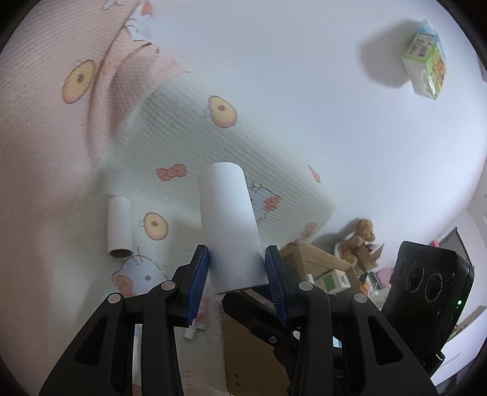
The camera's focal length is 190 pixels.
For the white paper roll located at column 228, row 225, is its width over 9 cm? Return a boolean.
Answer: False
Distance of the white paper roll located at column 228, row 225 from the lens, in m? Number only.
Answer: 0.124
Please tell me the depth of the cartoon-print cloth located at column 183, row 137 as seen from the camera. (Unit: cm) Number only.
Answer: 30.0
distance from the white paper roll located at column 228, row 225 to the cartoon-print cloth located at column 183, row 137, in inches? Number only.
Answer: 9.3
